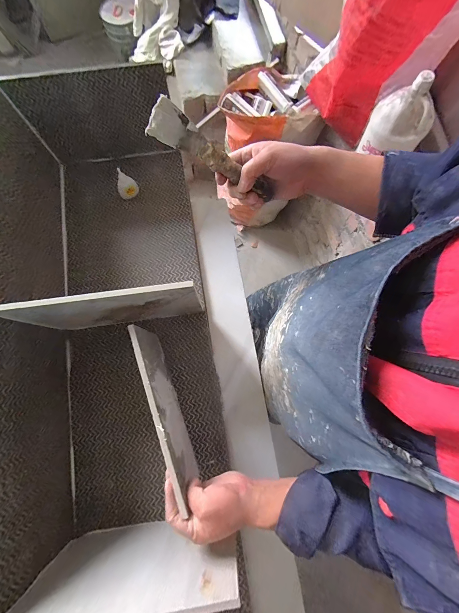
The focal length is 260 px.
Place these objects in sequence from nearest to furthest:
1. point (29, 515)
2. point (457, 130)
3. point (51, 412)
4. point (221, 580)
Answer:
point (221, 580) → point (29, 515) → point (51, 412) → point (457, 130)

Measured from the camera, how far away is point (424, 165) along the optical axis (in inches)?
13.27

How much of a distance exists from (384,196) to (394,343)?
0.255 metres

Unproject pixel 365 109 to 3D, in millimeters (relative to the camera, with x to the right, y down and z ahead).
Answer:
(430, -623, 825)

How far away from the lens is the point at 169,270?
1.901ft

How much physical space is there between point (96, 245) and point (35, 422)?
37.2 cm

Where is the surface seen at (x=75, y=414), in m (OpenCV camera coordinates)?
(-0.301, 0.212, 0.512)

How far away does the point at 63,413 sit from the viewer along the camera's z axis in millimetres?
502

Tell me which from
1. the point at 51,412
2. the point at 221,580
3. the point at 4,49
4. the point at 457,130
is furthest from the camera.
the point at 4,49

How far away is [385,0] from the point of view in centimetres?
58.4

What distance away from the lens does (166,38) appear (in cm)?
130.4

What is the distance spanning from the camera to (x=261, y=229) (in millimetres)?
1525

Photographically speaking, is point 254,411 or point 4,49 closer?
point 254,411

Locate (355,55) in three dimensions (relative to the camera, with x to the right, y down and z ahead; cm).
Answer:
(32.9, -65.4, 68.2)

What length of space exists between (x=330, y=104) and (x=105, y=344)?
953 mm

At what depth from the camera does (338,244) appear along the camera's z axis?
1110 mm

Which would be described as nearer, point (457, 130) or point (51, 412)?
point (51, 412)

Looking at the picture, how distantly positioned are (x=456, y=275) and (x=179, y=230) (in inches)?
20.59

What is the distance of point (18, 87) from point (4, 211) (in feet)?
0.779

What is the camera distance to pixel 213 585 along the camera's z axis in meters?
0.318

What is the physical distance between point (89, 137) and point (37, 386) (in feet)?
1.738

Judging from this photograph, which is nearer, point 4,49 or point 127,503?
point 127,503

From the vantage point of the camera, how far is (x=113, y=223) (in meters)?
0.611
